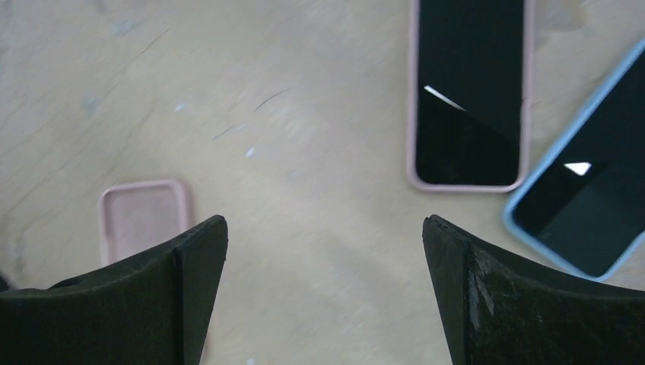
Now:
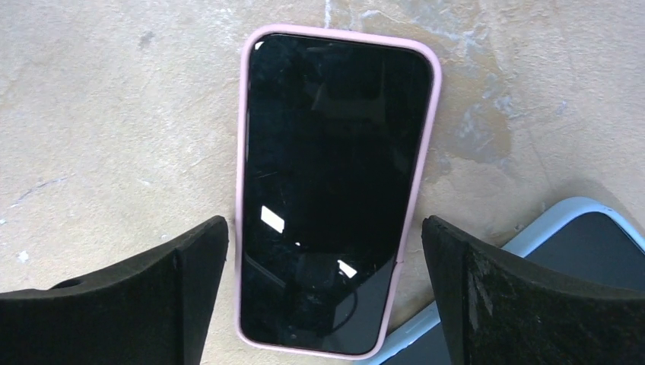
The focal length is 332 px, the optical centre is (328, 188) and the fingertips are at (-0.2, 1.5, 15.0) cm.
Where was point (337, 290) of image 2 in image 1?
[485, 129]
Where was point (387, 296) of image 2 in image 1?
[521, 133]
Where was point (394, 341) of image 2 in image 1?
[534, 171]
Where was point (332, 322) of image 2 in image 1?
[485, 157]
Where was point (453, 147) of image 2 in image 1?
[546, 25]
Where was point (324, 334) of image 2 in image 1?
[479, 169]
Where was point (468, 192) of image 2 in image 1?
[565, 53]
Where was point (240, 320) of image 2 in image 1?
[415, 163]
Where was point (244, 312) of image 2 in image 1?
[417, 157]
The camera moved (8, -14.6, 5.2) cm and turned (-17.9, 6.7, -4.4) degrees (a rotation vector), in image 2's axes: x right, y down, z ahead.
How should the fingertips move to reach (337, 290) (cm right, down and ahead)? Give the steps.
Match in image 1: (485, 129)
Lens distortion: small
With the camera's turn undone = (485, 129) rotated by (17.9, -6.7, 4.4) degrees = (461, 30)
Parallax in y = 30 - 290 = -260 px
Pixels from centre = 30 - 188 = -158 px
Depth = (focal length * move down - pixels from centre * move ahead) / parallax = (332 * (-14.6) - (-158) * 5.2) / (-260) = (-4847.2 - (-821.6)) / (-260) = -4025.6 / (-260) = 15.5 cm
Right of the camera = (x - centre x) * depth / focal length = (337 - 328) * 15.5 / 332 = 0.4 cm
Down from the camera = (y - centre y) * depth / focal length = (290 - 188) * 15.5 / 332 = 4.8 cm
From the fingertips = (right, down, depth) - fingertips = (0.4, 4.8, 15.5) - (-0.2, 1.5, 15.0) = (0.6, 3.3, 0.5) cm
Between the fingers? no
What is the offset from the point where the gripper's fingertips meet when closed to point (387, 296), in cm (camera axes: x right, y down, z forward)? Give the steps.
Match in image 1: (521, 133)
Lens distortion: small
With the camera's turn undone = (521, 133) rotated by (17.9, -6.7, 4.4) degrees = (495, 39)
Parallax in y = 39 - 296 = -257 px
Pixels from centre = 39 - 188 = -149 px
Depth = (focal length * move down - pixels from centre * move ahead) / parallax = (332 * (-14.6) - (-149) * 5.2) / (-257) = (-4847.2 - (-774.8)) / (-257) = -4072.4 / (-257) = 15.8 cm
Right of the camera = (x - centre x) * depth / focal length = (387 - 328) * 15.8 / 332 = 2.8 cm
Down from the camera = (y - centre y) * depth / focal length = (296 - 188) * 15.8 / 332 = 5.1 cm
From the fingertips = (right, down, depth) - fingertips = (2.8, 5.1, 15.8) - (-0.2, 1.5, 15.0) = (3.0, 3.6, 0.8) cm
Between the fingers? no
